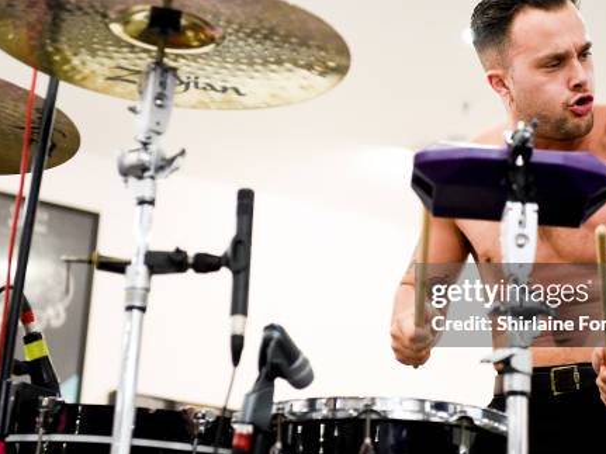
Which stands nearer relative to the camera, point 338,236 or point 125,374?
point 125,374

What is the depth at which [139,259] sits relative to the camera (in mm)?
1824

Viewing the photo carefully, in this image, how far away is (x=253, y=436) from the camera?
1755 millimetres

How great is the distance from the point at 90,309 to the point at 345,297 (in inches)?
83.2

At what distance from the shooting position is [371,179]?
7.79 metres

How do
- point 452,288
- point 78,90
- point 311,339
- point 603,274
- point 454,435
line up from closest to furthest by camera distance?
point 603,274 < point 454,435 < point 452,288 < point 78,90 < point 311,339

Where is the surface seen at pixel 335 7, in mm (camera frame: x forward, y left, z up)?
(5501, -170, 1155)

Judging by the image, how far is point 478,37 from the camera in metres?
2.74

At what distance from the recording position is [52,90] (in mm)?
2156

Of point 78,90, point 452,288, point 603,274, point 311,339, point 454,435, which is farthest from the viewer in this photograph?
point 311,339

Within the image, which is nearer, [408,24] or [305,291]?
[408,24]

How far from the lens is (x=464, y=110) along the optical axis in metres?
6.59

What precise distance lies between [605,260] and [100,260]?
863 millimetres

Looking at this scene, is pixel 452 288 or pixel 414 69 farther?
pixel 414 69

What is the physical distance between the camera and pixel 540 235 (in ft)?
8.80

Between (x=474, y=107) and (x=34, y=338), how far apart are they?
4502 mm

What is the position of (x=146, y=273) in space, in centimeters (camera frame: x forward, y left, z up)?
(182, 27, -8)

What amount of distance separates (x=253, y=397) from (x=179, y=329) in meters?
5.77

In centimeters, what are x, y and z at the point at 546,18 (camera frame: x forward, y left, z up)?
(256, -60, 51)

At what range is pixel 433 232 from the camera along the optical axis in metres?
2.77

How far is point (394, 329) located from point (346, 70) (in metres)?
0.58

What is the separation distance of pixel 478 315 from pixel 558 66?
1.43 m

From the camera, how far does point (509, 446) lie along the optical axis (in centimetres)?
161
